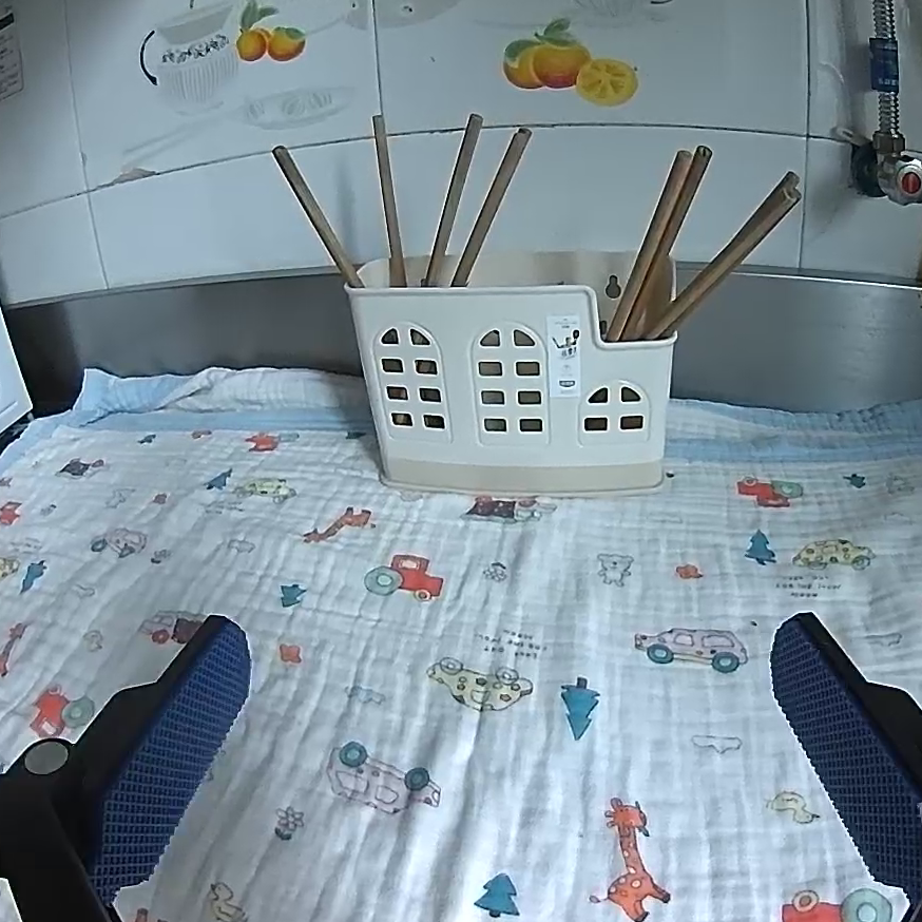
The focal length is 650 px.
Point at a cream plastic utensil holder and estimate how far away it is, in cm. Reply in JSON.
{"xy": [486, 395], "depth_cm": 38.9}
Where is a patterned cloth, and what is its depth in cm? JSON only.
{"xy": [510, 823], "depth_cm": 22.7}
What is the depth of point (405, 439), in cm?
42.1
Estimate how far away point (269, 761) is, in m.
0.25
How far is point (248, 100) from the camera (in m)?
0.47
